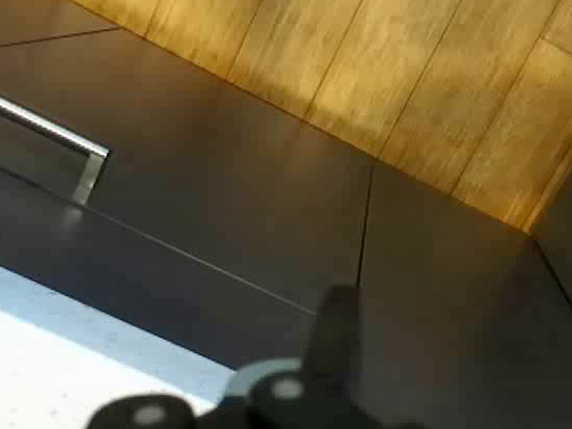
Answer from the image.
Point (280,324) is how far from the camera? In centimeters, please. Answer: Roughly 51.9 cm.
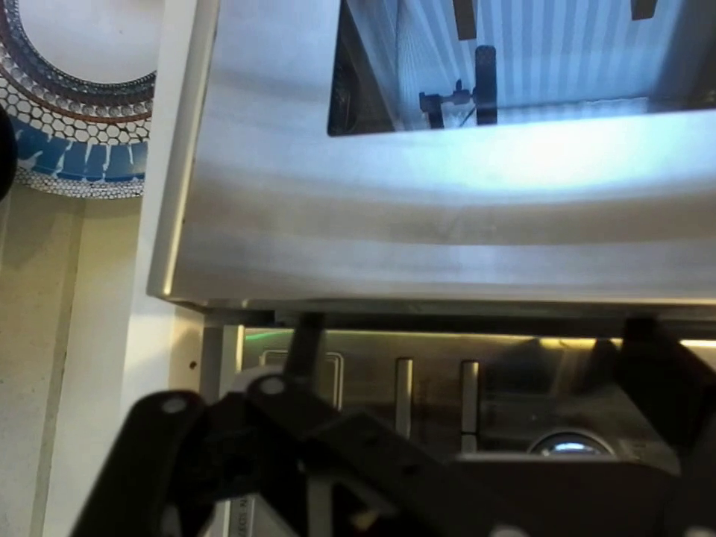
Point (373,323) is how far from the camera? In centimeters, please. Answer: Roughly 18.2 cm.
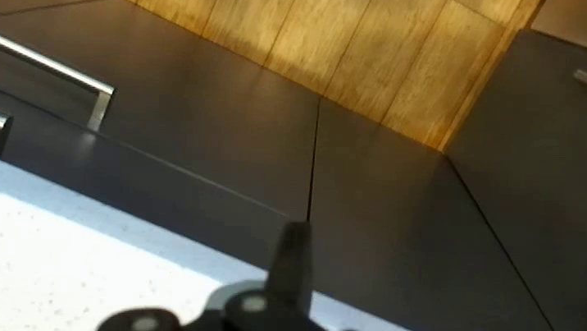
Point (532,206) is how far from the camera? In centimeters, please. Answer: Roughly 73.6 cm.
